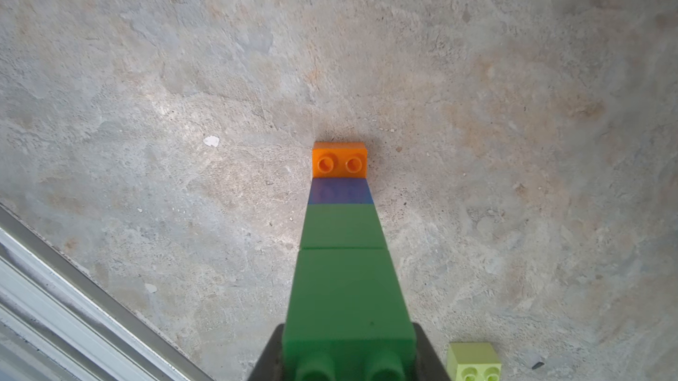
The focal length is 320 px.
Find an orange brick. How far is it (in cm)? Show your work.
Location: (340, 160)
Edges: (312, 160), (367, 160)
Apparent size = 367 - 312 = 55 px
Real size ≈ 3.2 cm
Depth = focal length * real size / apparent size = 320 * 3.2 / 55 = 18.6 cm
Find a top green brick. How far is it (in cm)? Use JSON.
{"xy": [348, 294], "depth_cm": 8.7}
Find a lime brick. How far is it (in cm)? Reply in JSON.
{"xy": [474, 372], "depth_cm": 22.2}
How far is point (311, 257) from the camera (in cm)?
10.3
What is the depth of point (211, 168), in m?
0.202
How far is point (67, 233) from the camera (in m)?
0.209
